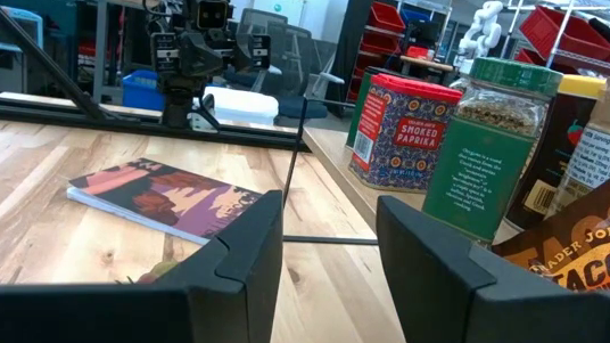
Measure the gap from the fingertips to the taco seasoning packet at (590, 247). approximately 15.3 cm
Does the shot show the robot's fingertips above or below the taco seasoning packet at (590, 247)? above
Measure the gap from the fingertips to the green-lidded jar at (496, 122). approximately 13.0 cm
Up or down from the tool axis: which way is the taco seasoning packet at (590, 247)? down
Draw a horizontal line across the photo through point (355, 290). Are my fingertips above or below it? above
